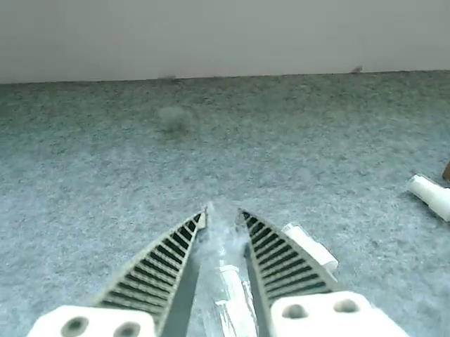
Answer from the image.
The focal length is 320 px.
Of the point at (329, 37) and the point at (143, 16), the point at (329, 37) is lower.
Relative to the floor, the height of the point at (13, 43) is fifty-two millimetres.
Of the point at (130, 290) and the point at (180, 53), the point at (180, 53) is lower.
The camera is two hundred four millimetres above the floor.
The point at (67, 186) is zero millimetres above the floor.
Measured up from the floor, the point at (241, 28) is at sixty-three millimetres.
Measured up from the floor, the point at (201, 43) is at forty-seven millimetres.
